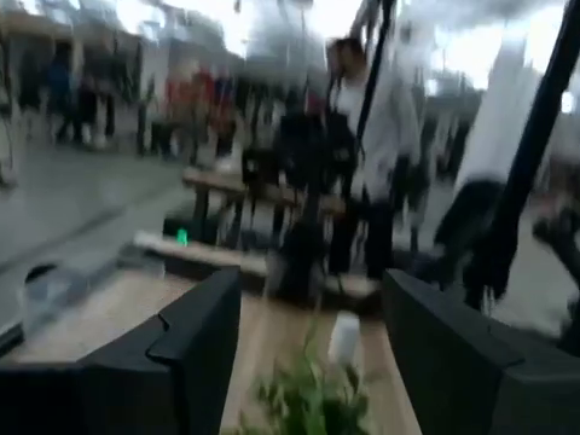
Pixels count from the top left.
Question: Which has the larger distance to the camera, point [110, 212] or point [302, 343]?
Answer: point [110, 212]

Question: From the camera, how far is point [191, 39]? No need to be exact.
Answer: 4.4m

Question: Which has more distance from the camera: point [79, 91] or point [184, 237]?
Answer: point [79, 91]

Question: what depth is point [69, 325] at
No need to be exact.
Answer: 0.6m

Question: Is point [105, 261] less than 0.4m out from the lens?
Answer: no

Question: Could you tell me how far apart point [69, 325] and point [191, 39] really are? No need to be exact.
Answer: 4.5m

